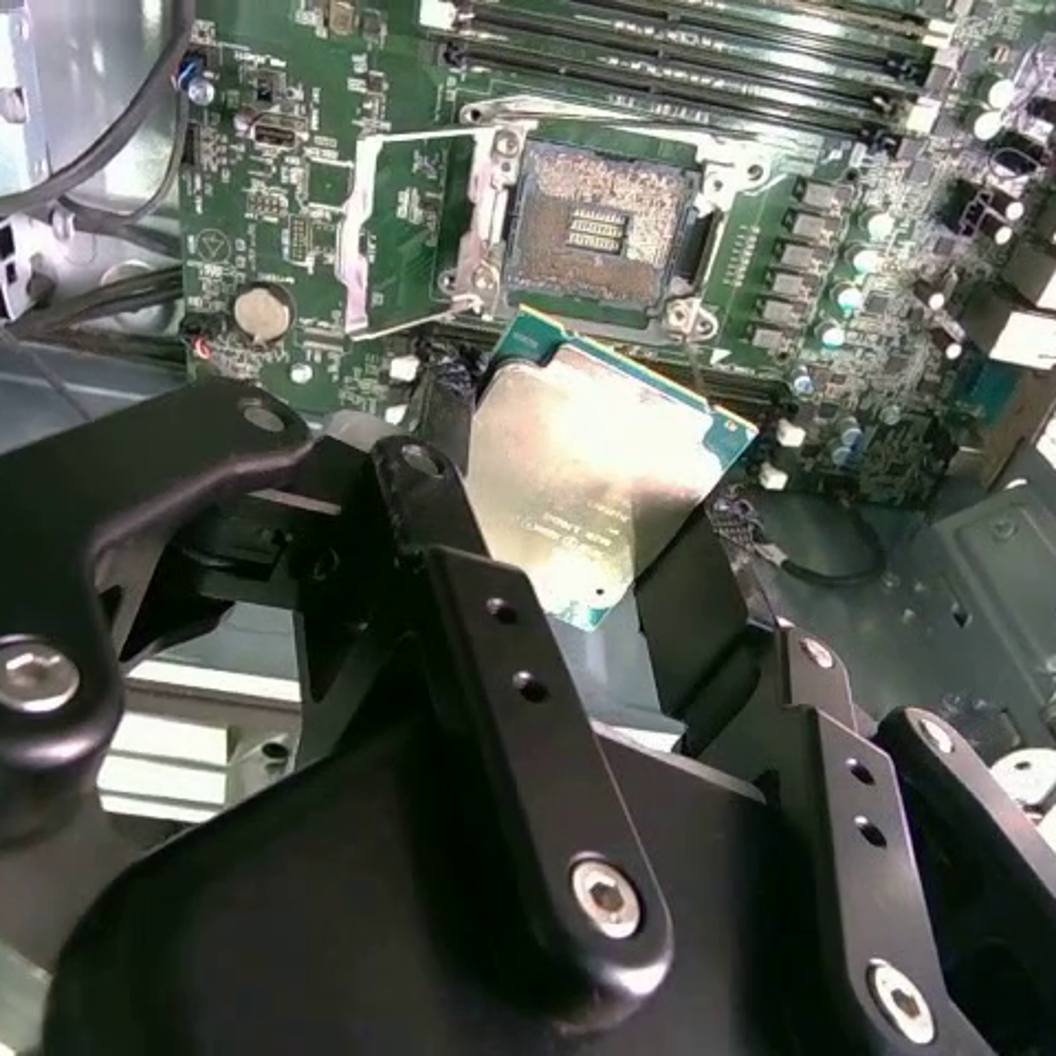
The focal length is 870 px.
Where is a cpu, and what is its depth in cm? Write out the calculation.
Location: (573, 467)
Edges: (471, 420), (673, 531)
Size in pixels = sqrt((673 - 471)^2 + (531 - 420)^2) = 230 px
True size: about 4.0 cm
Distance from the camera = focal length * true size / size in pixels = 870 * 4.0 / 230 = 15.1 cm
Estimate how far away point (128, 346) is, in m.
0.34
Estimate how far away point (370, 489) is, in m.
0.11
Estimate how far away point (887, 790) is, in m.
0.09
